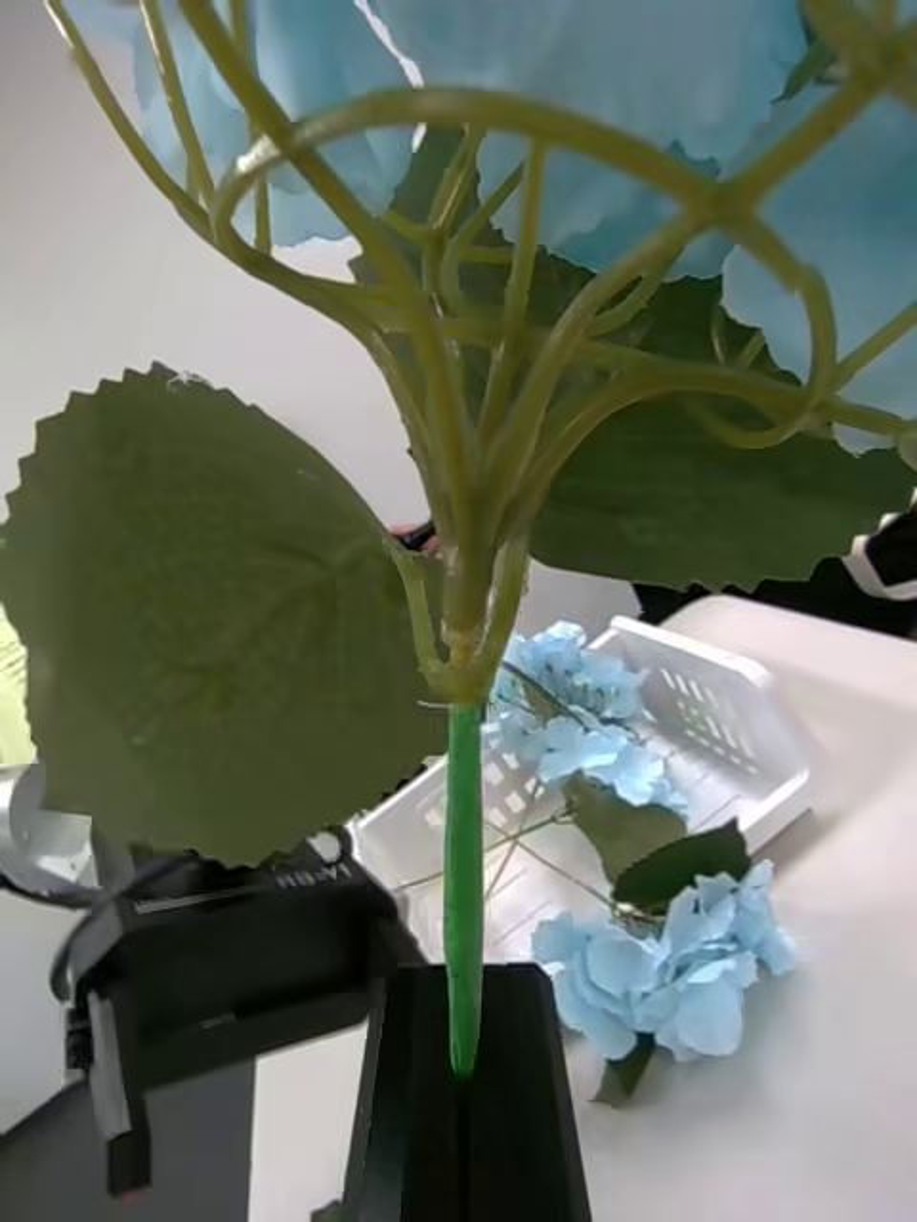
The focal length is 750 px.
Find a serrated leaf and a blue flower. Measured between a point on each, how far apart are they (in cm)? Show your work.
Serrated leaf: pixel (658, 881), depth ~ 47.0 cm
Blue flower: pixel (688, 986), depth ~ 43.0 cm
Offset in the image plane ~ 4.7 cm
Depth offset = 47.0 - 43.0 = 4.0 cm
Total distance = sqrt(offset in the image plane**2 + depth offset**2) = sqrt(4.7**2 + 4.0**2) = 6.2 cm
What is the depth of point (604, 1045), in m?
0.448
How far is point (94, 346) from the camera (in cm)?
208.1
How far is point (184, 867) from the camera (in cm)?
27.9
